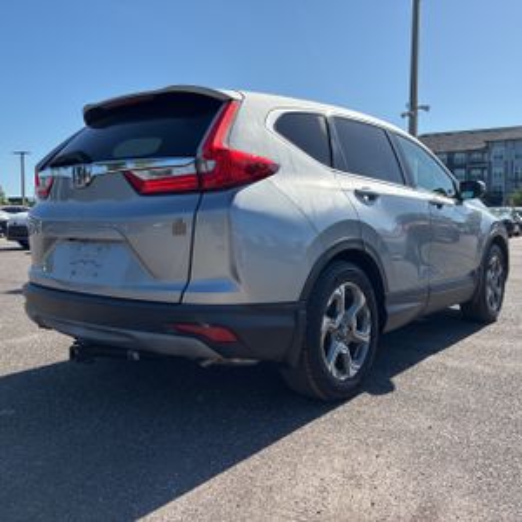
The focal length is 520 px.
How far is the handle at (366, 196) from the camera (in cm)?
272.5
